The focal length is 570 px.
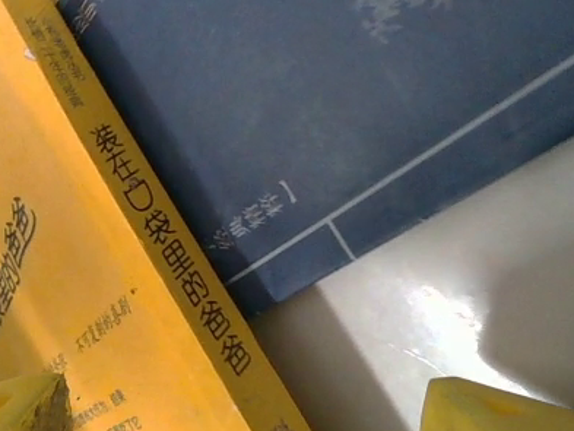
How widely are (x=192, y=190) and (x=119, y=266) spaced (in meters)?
0.023

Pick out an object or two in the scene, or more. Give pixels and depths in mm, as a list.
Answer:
- orange-yellow book (22, 284): 151 mm

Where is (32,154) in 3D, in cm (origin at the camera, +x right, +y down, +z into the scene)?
(-6.0, -1.4, 12.9)

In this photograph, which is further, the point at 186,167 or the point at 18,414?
the point at 186,167

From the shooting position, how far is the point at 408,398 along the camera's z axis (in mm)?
113

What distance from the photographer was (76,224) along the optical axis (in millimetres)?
126

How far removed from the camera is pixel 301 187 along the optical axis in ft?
0.349

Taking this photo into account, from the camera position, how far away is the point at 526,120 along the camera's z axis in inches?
3.21

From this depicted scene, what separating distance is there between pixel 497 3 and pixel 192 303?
0.076 meters

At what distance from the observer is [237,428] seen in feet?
0.373

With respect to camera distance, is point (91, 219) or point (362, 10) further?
point (91, 219)

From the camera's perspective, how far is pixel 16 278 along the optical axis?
0.152 m

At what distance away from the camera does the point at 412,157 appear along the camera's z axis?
93 mm

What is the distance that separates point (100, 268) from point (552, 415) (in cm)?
9.1

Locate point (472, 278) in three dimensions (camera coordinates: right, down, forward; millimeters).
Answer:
(31, 10, 99)

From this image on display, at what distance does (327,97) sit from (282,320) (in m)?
0.052

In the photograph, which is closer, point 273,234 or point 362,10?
point 362,10

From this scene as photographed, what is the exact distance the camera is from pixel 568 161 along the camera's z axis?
8.6 cm
